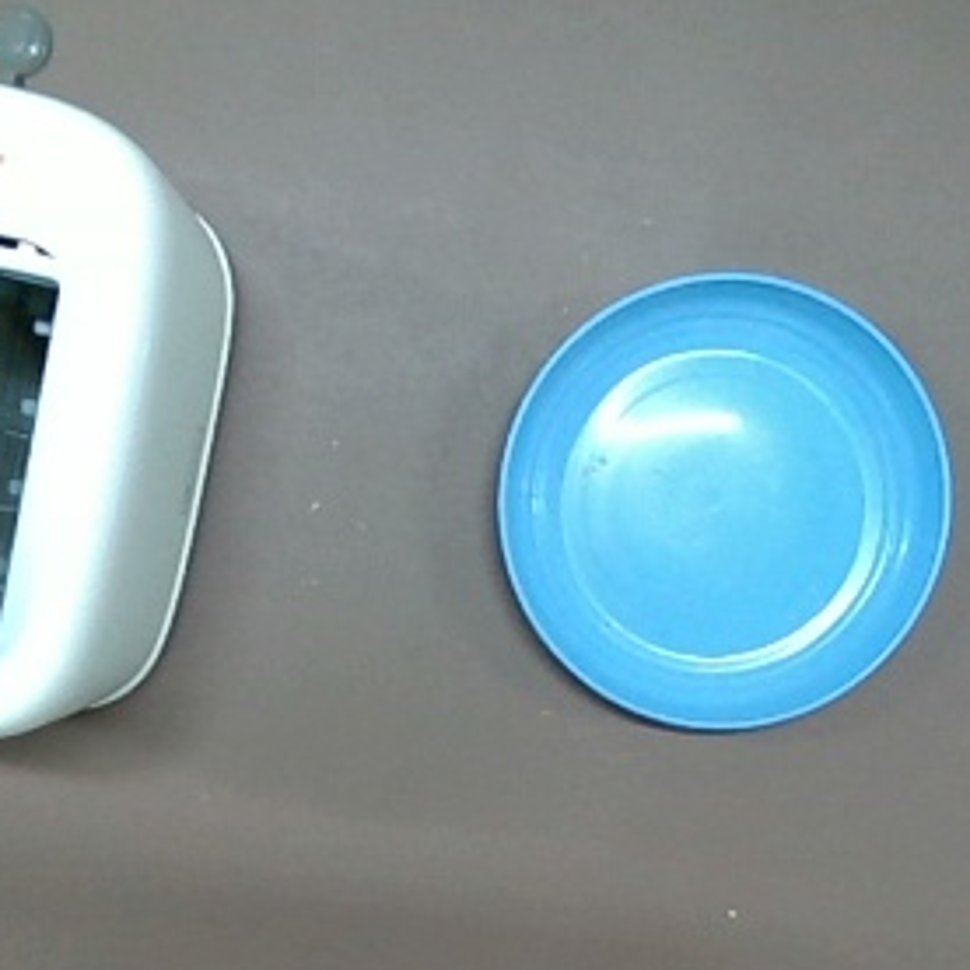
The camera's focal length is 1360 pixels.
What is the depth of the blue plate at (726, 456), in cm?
58.6
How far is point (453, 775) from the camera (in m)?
0.626
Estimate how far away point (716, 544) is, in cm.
60.7
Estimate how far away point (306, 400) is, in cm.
61.0
